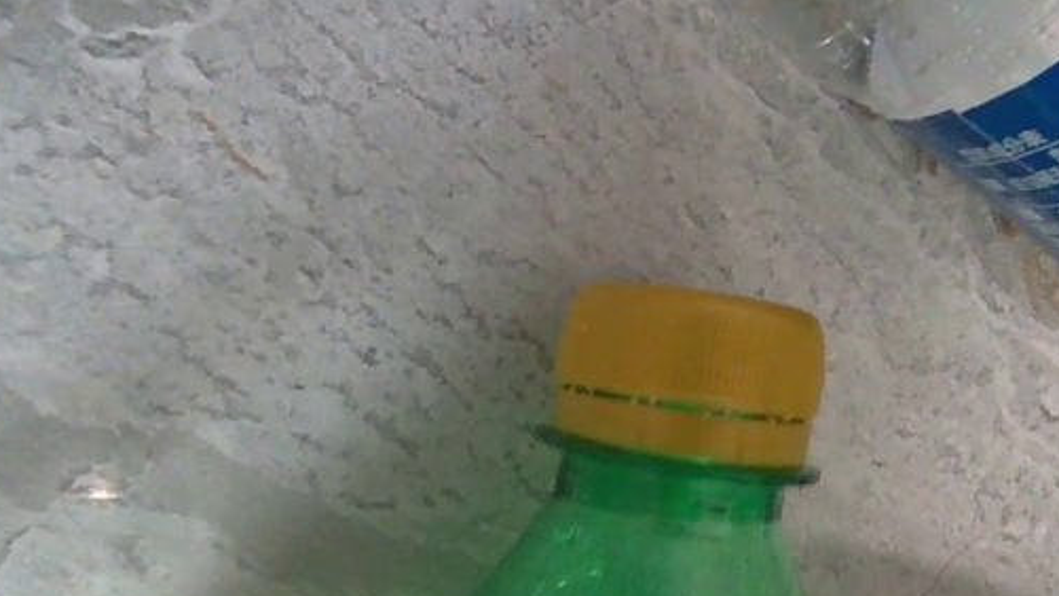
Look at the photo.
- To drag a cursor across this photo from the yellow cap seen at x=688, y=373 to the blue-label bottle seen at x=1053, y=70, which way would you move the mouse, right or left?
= right
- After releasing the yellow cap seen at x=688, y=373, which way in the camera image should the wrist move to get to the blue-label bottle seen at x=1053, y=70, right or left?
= right
